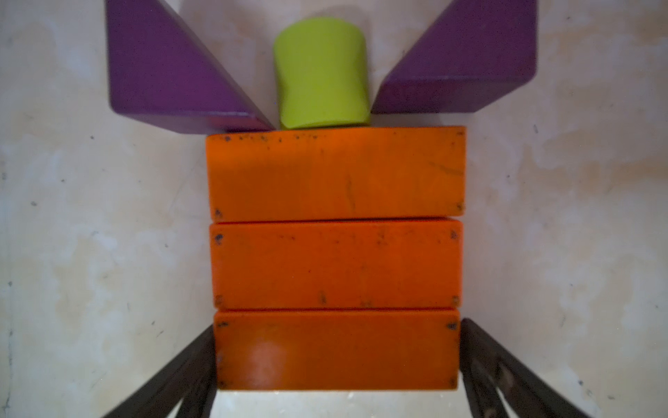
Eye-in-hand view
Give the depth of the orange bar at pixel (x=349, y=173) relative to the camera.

0.082 m

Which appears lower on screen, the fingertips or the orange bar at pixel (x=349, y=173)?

the fingertips

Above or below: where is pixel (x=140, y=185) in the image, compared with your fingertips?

above

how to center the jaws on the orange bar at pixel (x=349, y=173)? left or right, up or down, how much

0.004 m right, 0.061 m up

